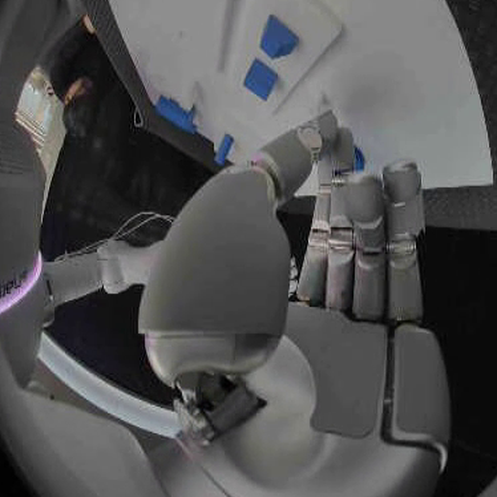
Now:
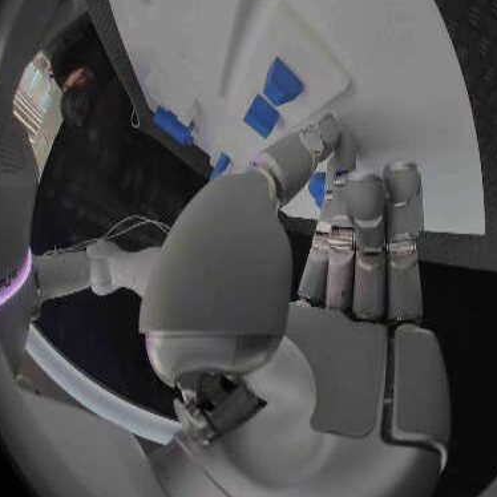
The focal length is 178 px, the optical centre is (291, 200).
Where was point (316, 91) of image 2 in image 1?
[311, 42]
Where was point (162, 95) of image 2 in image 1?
[163, 82]
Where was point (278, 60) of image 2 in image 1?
[272, 17]
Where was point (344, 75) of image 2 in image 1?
[337, 22]
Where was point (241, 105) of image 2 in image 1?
[239, 74]
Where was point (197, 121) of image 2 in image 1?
[198, 105]
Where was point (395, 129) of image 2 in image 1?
[392, 74]
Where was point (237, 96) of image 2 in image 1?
[235, 67]
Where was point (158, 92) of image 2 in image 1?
[159, 80]
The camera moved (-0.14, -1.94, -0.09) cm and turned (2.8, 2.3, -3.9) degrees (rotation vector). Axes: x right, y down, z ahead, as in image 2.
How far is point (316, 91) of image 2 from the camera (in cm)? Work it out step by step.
Match in image 1: (311, 42)
Lens distortion: too large to triangulate
Depth by eye ≈ 9.7 cm
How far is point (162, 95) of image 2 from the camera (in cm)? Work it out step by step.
Match in image 1: (163, 82)
Lens distortion: too large to triangulate
Depth by eye ≈ 18.5 cm
